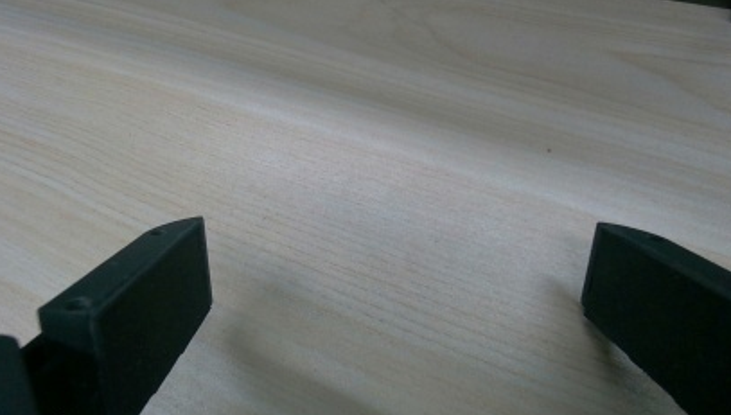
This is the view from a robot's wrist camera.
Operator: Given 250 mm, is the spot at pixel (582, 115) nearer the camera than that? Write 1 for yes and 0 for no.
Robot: 1
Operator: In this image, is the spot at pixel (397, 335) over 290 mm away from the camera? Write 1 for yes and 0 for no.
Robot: 0
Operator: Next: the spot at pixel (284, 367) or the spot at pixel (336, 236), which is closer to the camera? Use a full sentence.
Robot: In the depth comparison of the spot at pixel (284, 367) and the spot at pixel (336, 236), the closer one is the spot at pixel (284, 367).
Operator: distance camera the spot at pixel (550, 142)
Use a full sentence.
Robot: From the viewpoint of this photo, the spot at pixel (550, 142) is 172 mm away.
